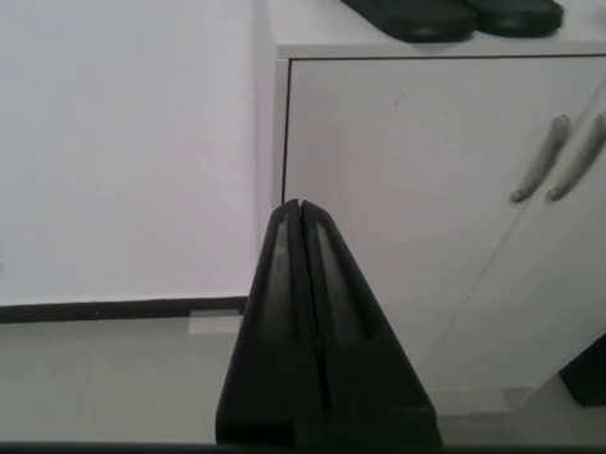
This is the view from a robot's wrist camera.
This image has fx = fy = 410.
What depth would a depth sensor at the camera report for the door handle at (543,159) (mm)?

Approximately 364 millimeters.

How far is the surface at (237,262) from me, looking through this camera (mm)?

The depth is 806 millimeters.

Could you estimate how far the surface at (479,278) is from the camera (mm)?

The surface at (479,278) sits about 492 millimeters away.

How far is the surface at (158,49) from where the picture was taken (mm)?

513 millimeters from the camera.

what is distance of the surface at (525,168) to the camera
Give it in mm.

The depth is 379 millimeters.

What's the range from the camera to the surface at (4,372) (mm)?

It's 771 millimeters away.

Range to the surface at (441,134) (mm)?

I'd estimate 337 millimeters.

